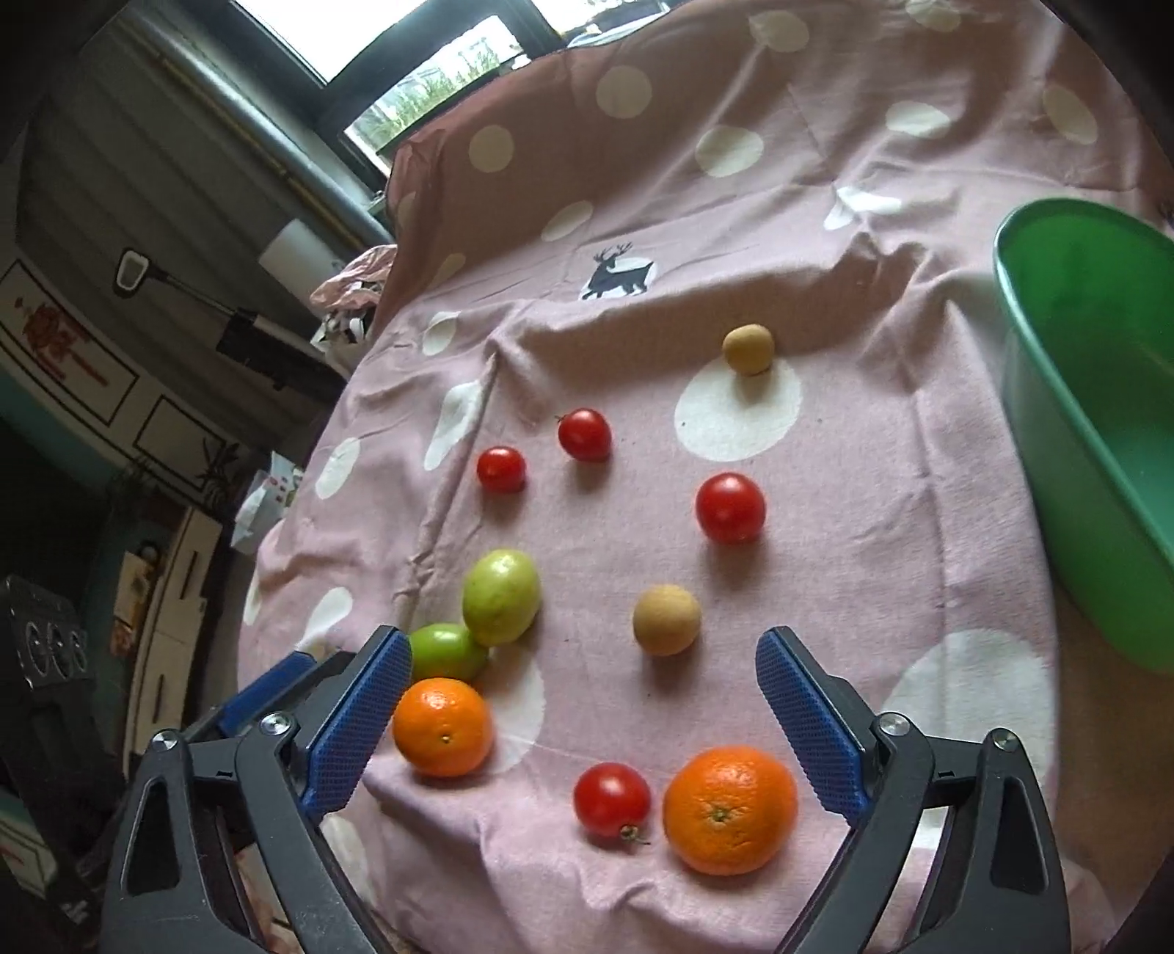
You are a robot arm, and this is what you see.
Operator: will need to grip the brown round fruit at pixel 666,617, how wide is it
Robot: about 2.5 centimetres
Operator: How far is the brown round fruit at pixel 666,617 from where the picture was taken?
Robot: about 15.7 centimetres
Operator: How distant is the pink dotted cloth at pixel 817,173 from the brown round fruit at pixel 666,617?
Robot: about 36.3 centimetres
